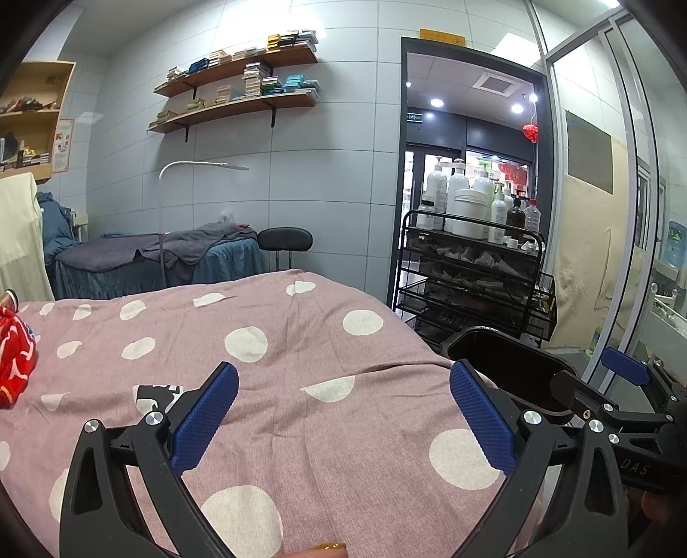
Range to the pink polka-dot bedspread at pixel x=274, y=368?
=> 35.6 cm.
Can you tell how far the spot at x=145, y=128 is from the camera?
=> 138.4 cm.
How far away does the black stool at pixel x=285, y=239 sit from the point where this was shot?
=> 140.4 cm.
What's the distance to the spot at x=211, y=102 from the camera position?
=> 117.2 cm.
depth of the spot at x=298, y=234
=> 139.4 cm.
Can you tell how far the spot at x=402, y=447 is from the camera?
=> 19.0 cm.
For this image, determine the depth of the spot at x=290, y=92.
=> 109.3 cm.
